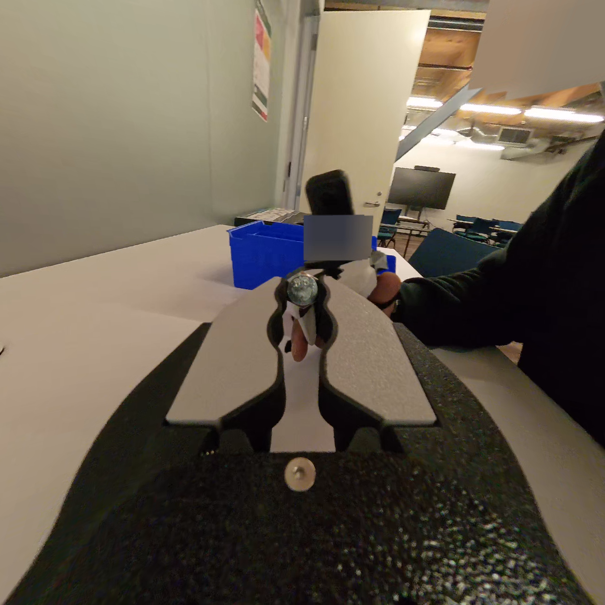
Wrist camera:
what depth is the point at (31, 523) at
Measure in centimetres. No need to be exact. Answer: 13 cm.
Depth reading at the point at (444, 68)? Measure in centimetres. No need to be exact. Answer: 413 cm.
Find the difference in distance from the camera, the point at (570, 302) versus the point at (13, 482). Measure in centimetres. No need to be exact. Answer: 11 cm.
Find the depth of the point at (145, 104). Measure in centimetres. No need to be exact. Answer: 61 cm.
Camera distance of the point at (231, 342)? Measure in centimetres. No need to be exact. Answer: 9 cm.
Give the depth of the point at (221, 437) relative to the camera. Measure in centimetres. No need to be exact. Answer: 6 cm.
